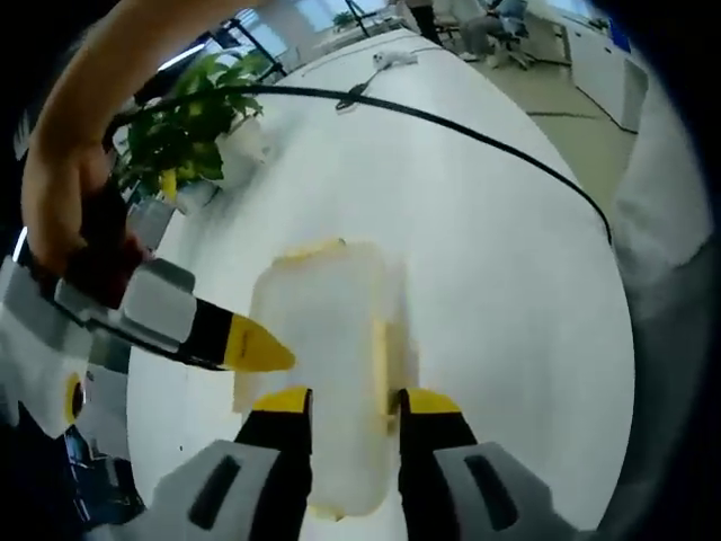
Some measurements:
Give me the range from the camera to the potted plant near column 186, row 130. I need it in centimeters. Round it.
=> roughly 29 centimeters
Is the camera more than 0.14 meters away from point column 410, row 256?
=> yes
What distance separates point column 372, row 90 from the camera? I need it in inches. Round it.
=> roughly 16 inches
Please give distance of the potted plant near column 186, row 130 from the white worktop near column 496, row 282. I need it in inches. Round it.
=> roughly 21 inches
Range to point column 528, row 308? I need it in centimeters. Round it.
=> roughly 15 centimeters
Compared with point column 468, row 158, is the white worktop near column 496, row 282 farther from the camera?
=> no
